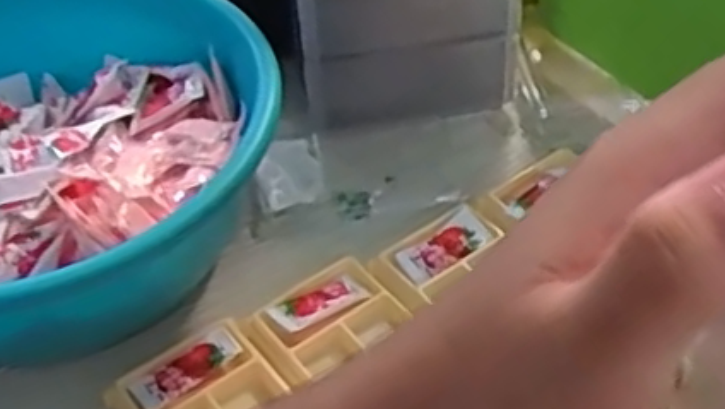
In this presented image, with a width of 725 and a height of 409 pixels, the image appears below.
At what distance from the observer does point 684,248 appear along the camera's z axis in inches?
6.21

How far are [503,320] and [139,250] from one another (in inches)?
10.86

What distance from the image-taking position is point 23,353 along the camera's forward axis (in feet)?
1.673

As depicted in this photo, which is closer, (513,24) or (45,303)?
(45,303)

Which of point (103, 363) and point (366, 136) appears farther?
point (366, 136)

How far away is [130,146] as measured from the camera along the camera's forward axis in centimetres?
56.8

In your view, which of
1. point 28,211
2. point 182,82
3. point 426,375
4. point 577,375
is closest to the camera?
point 577,375

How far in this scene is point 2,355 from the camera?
510 millimetres

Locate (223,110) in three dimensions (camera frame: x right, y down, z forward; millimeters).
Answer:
(-82, -56, 568)

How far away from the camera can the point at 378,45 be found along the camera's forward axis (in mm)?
598

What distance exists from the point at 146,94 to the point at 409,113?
0.552ft

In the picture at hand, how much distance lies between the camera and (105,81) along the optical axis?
0.599 m

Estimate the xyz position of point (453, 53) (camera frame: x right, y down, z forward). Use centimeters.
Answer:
(5.8, -9.5, 60.6)

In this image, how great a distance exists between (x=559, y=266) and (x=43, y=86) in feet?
1.738

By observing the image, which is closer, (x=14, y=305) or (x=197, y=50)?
(x=14, y=305)

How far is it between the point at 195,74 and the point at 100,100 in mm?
67

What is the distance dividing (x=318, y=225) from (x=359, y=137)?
0.261ft

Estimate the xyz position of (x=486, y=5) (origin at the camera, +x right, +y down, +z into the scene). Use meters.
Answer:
(0.076, -0.122, 0.587)

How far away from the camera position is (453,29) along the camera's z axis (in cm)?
59.6

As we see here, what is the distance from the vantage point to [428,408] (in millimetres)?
209

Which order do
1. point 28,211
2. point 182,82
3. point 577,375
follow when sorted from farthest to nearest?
point 182,82
point 28,211
point 577,375

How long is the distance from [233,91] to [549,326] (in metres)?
0.404

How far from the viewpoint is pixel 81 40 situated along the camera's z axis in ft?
2.041
